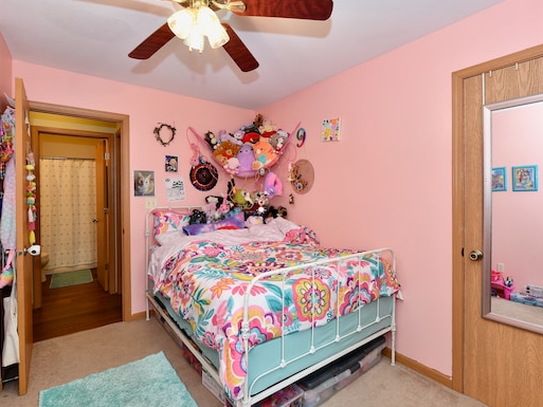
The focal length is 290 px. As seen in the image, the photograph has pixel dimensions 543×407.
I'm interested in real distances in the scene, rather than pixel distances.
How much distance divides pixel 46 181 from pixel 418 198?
5386mm

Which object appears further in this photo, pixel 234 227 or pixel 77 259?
pixel 77 259

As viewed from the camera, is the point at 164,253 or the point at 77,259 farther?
the point at 77,259

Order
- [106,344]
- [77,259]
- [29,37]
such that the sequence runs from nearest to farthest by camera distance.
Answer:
[29,37]
[106,344]
[77,259]

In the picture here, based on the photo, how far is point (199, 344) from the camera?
1900 mm

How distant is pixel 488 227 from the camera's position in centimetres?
189

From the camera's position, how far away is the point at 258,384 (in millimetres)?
1545

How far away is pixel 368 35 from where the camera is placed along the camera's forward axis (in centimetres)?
216

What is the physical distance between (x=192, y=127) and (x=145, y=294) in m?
2.03

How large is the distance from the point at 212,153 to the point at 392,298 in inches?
103

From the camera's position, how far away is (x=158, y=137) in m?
3.28

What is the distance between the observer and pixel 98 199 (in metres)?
4.56

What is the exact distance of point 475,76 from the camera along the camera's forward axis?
6.33 feet

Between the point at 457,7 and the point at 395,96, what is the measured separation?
2.21ft

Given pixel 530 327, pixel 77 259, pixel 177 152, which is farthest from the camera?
pixel 77 259

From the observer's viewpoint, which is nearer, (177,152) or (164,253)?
(164,253)

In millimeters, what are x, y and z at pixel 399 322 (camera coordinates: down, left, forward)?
(993, -1065, 2386)

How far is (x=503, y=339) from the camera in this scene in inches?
72.1

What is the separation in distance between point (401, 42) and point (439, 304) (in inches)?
80.9

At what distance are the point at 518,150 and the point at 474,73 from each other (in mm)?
588

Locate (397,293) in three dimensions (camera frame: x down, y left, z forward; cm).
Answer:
(73, -102, 232)

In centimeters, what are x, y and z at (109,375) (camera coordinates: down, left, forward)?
(130, 122, 219)

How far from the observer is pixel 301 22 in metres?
2.00
